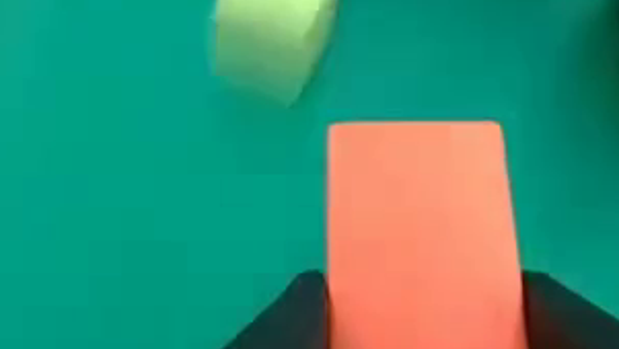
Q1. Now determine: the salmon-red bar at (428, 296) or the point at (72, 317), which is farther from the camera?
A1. The point at (72, 317).

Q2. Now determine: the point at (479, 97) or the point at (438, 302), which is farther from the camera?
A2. The point at (479, 97).

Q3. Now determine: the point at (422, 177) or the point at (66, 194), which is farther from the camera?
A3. The point at (66, 194).

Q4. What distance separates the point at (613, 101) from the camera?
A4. Approx. 22.0 cm.

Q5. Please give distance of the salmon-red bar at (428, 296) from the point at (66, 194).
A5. Approx. 11.8 cm.

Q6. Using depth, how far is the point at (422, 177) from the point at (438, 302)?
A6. Approx. 2.0 cm.

